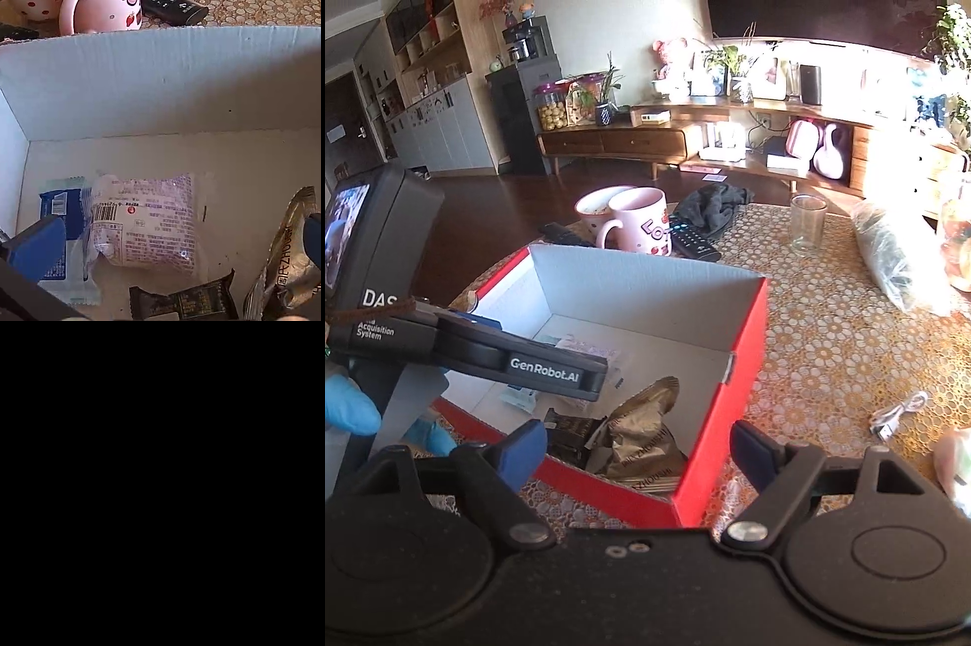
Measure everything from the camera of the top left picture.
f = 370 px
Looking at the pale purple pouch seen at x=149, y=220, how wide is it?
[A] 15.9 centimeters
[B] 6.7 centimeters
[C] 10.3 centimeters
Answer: [B] 6.7 centimeters
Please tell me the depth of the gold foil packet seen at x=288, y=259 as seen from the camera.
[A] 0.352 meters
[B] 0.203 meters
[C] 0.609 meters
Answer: [B] 0.203 meters
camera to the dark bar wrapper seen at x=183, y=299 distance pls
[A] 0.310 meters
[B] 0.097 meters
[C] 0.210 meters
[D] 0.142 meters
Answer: [C] 0.210 meters
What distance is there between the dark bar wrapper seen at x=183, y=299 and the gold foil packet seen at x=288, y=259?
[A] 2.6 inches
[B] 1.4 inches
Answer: [A] 2.6 inches
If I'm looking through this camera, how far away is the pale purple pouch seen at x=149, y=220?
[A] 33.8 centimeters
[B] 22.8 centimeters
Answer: [B] 22.8 centimeters
